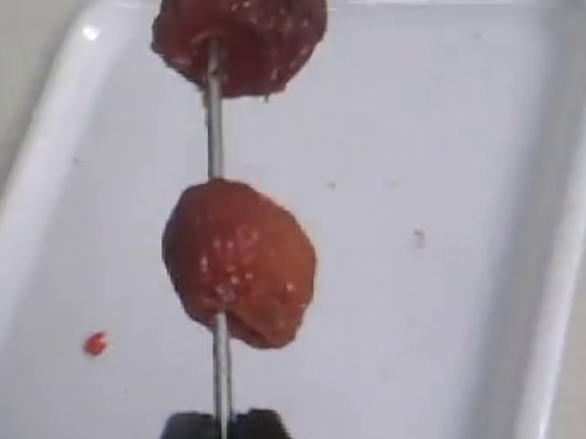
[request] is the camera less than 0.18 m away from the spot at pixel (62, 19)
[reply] No.
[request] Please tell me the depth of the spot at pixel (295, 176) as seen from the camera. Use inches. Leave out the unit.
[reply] 10.4
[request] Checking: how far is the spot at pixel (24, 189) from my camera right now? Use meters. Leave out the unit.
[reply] 0.298
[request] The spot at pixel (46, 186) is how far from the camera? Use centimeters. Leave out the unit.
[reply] 29.9
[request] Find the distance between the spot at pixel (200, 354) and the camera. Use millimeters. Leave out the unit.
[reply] 252
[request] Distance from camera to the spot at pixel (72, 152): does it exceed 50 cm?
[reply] No.
